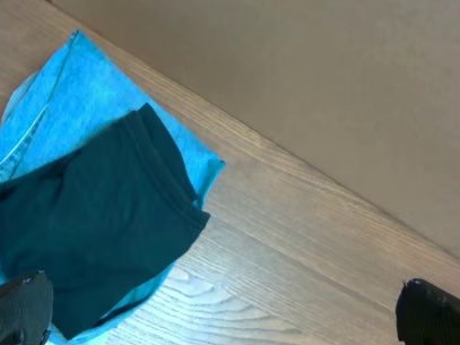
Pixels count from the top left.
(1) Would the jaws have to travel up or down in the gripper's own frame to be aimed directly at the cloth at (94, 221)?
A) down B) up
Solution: A)
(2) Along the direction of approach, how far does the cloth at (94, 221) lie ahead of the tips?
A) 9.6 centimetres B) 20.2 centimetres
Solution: B)
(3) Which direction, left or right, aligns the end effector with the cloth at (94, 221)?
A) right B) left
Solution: B)
